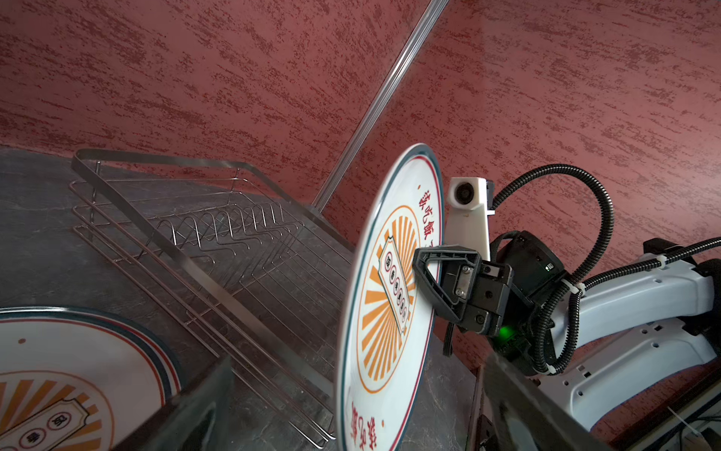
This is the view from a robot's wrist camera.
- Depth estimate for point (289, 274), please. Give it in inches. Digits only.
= 20.2
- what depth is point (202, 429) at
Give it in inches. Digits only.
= 3.1
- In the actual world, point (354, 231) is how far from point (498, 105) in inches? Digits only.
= 22.9
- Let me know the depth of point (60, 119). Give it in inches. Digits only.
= 15.6
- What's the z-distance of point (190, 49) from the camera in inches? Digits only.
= 17.7
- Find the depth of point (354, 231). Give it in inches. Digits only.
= 36.9
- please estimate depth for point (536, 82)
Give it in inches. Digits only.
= 27.0
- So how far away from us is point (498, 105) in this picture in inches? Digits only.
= 28.6
